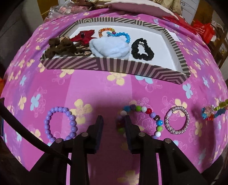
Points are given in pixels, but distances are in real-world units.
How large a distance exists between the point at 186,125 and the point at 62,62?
26.7cm

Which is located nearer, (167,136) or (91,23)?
(167,136)

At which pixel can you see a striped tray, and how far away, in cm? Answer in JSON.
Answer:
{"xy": [114, 64], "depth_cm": 13.8}

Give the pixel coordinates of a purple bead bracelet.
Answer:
[60, 124]

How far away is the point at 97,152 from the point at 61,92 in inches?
4.90

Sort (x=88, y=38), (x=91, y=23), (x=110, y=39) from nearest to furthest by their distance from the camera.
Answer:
(x=110, y=39), (x=88, y=38), (x=91, y=23)

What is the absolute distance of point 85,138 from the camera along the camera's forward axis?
7.0 cm

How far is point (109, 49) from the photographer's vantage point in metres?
0.132

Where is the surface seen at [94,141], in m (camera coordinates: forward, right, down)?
(0.071, -0.019, 0.042)

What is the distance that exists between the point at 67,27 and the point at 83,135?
0.310m

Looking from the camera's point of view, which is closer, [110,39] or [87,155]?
[87,155]

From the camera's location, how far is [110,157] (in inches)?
4.16

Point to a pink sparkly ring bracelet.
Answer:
(177, 119)

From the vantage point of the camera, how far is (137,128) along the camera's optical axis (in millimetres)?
87

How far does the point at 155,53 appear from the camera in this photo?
18.8 cm

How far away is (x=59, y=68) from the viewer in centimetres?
16.2

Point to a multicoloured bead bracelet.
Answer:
(144, 109)

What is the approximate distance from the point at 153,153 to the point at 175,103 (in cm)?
12.8

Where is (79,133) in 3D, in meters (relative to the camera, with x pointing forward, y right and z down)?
(0.119, -0.053, 0.058)

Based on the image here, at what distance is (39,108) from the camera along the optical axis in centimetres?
13.0

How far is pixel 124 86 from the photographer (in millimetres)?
150
